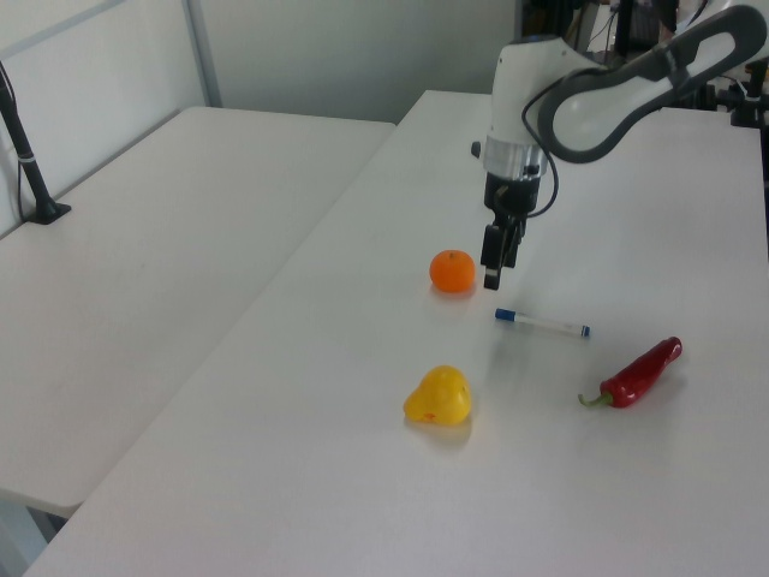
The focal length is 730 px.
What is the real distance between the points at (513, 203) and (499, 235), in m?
0.049
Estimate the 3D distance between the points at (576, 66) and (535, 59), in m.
0.055
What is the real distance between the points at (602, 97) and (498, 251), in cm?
25.6
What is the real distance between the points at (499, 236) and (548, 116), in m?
0.190
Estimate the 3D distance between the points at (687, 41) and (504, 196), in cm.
30.1
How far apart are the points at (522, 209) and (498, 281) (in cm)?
10.8
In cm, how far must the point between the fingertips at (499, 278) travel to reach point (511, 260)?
4.6
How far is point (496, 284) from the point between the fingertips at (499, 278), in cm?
5.2
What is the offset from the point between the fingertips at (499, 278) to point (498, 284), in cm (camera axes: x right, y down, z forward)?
-1.0, 0.9, -5.0
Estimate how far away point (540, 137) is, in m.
0.963
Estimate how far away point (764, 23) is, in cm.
78.1
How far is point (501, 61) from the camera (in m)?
0.943
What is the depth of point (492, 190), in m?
1.014
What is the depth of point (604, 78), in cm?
83.0
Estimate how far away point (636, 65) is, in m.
0.817
